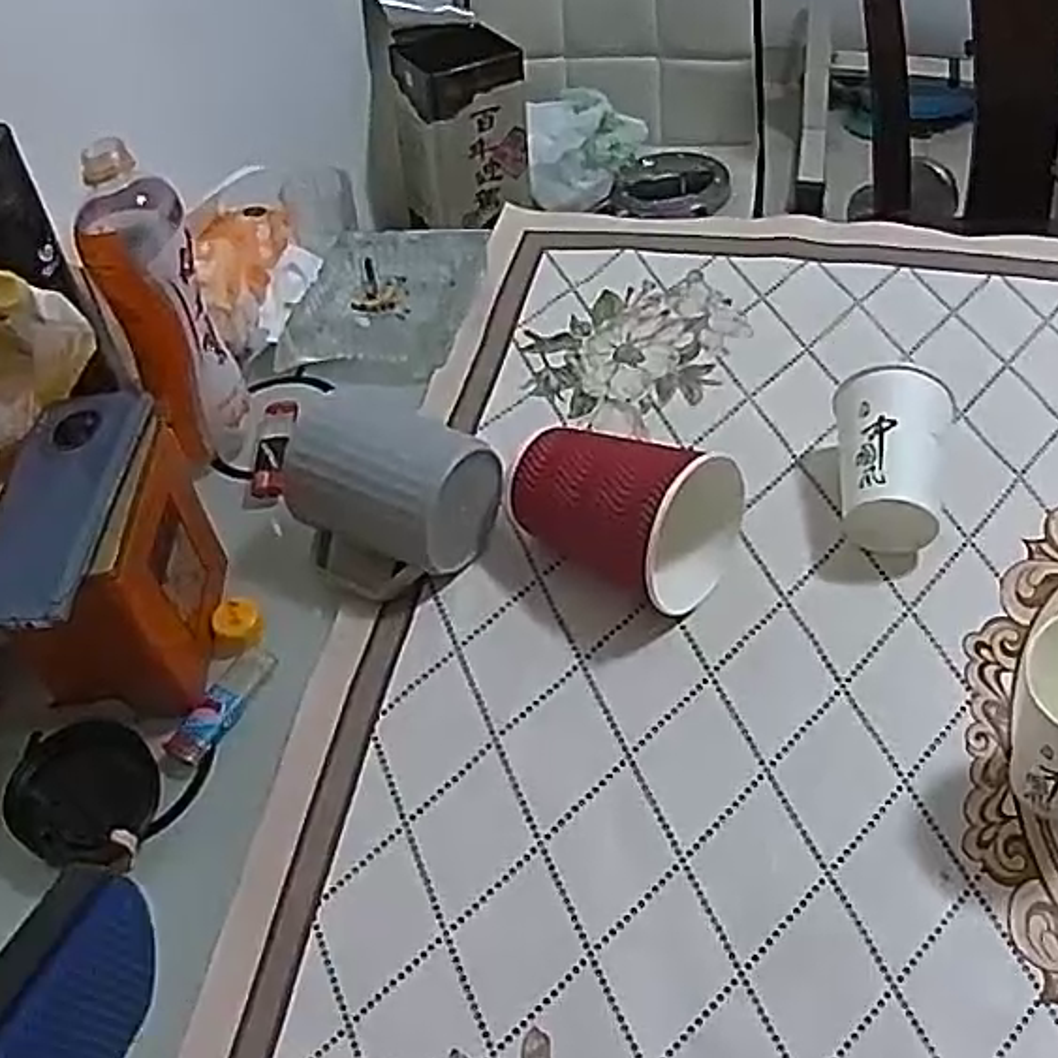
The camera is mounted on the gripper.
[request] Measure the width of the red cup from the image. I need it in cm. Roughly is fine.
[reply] Somewhere near 8 centimeters.
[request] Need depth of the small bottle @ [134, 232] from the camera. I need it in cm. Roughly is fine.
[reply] Roughly 59 centimeters.
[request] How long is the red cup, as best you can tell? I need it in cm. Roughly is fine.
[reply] I'd put the red cup at 13 centimeters.
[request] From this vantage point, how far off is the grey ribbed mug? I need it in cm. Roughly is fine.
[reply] Close to 59 centimeters.
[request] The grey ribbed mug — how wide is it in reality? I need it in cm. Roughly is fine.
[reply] About 12 centimeters.
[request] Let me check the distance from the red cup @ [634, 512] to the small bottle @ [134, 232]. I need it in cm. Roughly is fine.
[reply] Roughly 32 centimeters in a straight line.
